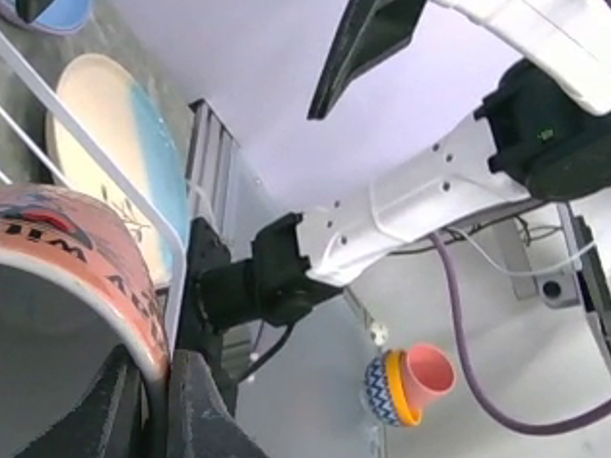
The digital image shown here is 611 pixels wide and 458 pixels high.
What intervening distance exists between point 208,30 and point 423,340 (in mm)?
731

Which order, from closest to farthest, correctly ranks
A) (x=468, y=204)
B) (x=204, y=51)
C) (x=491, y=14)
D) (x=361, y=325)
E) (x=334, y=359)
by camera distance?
1. (x=491, y=14)
2. (x=468, y=204)
3. (x=204, y=51)
4. (x=334, y=359)
5. (x=361, y=325)

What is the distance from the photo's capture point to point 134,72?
0.811m

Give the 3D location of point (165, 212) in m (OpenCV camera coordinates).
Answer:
(-0.131, -0.015, 0.706)

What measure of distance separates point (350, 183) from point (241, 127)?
0.171 meters

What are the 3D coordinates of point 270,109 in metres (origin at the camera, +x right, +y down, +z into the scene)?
(-0.045, -0.148, 0.961)

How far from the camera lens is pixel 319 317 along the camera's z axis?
108.1 cm

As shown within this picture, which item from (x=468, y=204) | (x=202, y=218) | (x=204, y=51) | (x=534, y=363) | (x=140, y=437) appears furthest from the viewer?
(x=534, y=363)

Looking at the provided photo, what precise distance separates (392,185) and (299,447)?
1.302 feet

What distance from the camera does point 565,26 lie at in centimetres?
44.8

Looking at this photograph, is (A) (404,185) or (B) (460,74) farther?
(B) (460,74)

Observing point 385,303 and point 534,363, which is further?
point 534,363

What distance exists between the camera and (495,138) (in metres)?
0.572

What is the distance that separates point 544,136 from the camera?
540 mm

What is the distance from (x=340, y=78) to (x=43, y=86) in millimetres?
284

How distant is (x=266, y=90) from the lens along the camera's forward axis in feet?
3.088

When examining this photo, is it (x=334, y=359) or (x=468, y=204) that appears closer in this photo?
(x=468, y=204)

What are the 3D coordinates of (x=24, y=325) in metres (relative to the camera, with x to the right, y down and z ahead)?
(-0.072, 0.025, 0.187)

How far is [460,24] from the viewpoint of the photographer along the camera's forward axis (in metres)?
0.880

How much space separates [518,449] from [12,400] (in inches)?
62.73

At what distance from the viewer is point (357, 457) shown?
1.050 metres

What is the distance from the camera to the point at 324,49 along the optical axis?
898 millimetres

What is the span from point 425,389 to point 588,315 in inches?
10.17
